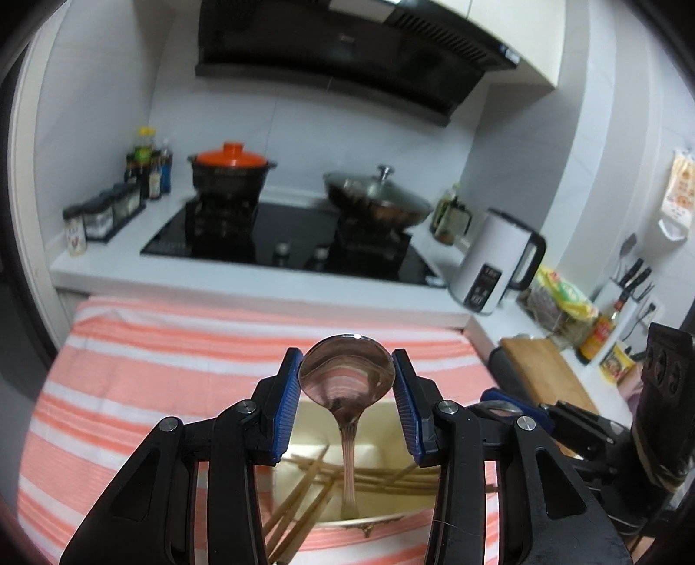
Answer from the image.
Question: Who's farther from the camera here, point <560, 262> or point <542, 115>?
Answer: point <560, 262>

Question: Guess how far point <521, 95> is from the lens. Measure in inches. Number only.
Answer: 24.3

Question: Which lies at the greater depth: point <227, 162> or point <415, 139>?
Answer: point <415, 139>

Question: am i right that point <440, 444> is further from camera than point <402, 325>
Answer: No.

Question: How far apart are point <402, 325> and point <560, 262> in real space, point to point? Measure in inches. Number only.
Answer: 25.9

